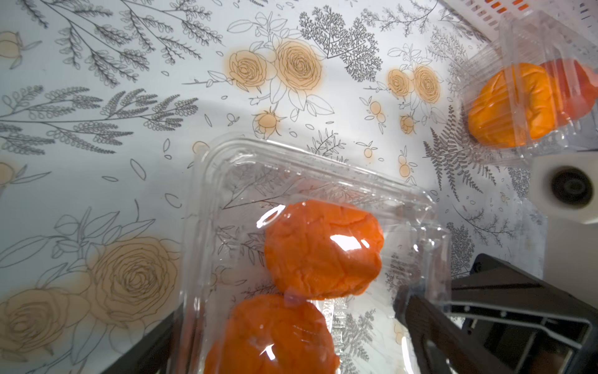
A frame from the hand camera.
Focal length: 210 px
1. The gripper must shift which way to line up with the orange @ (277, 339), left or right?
left
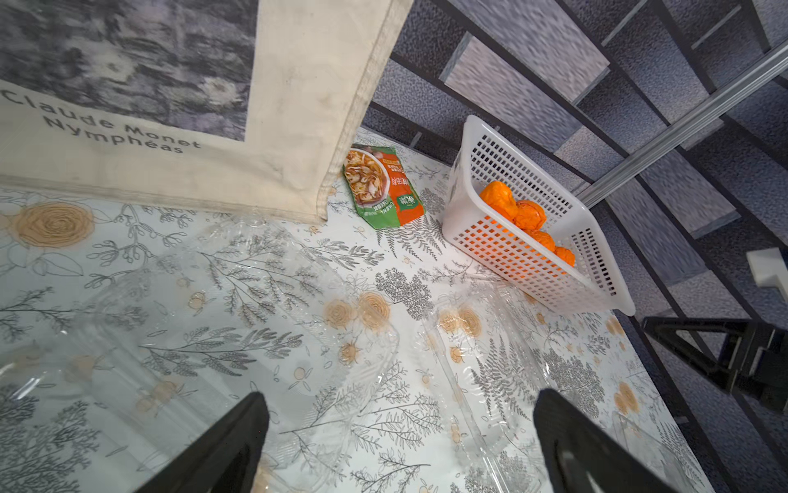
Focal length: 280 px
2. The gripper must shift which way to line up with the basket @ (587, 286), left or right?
right
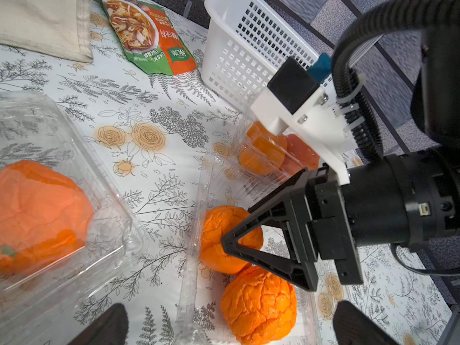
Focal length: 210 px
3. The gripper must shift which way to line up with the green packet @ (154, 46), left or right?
left
